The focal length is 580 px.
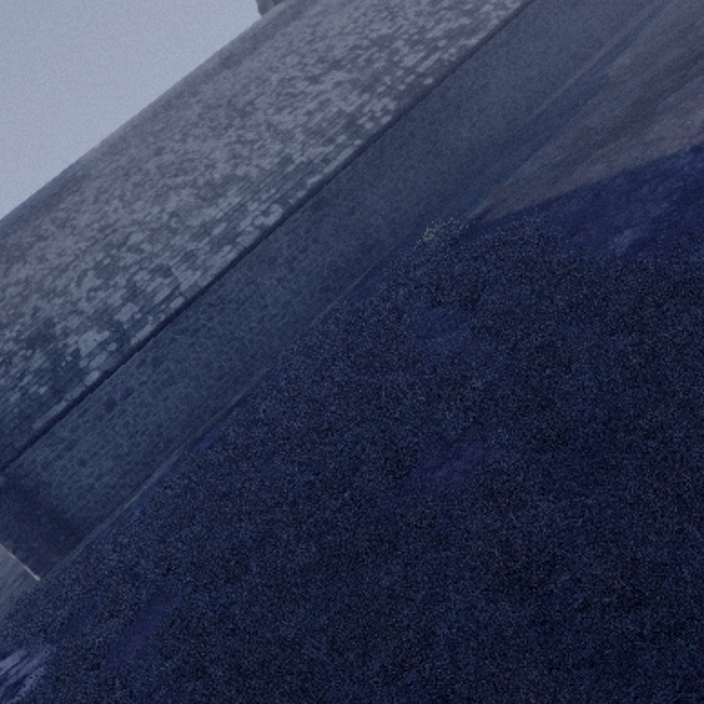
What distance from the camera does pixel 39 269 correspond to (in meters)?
18.0

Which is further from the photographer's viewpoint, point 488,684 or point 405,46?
point 405,46

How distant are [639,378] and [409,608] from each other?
8.10ft

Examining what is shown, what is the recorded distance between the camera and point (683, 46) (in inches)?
529

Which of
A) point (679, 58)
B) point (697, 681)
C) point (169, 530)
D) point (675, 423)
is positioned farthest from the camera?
point (679, 58)

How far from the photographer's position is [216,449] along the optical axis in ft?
36.6

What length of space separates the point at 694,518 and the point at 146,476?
48.7 feet

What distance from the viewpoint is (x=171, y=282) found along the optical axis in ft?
54.0

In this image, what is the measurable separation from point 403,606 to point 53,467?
1383 cm

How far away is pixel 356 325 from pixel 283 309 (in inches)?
214

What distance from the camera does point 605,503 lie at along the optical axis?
141 inches

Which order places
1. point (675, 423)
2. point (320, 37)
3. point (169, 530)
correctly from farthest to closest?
point (320, 37)
point (169, 530)
point (675, 423)

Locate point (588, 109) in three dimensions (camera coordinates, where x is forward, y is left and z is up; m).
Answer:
(14.78, -5.66, 5.81)

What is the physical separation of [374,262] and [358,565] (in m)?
14.3

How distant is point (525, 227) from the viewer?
365 inches

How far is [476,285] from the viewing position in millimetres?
8934

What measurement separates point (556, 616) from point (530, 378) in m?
2.36

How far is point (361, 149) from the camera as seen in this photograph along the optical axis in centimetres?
1788

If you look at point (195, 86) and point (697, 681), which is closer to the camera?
point (697, 681)

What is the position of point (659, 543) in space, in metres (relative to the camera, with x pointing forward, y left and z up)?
(3.19, -1.64, -1.03)

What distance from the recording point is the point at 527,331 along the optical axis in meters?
6.30

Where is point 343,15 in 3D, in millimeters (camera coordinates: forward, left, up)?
(22522, 389, 12588)

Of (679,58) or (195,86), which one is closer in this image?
(679,58)
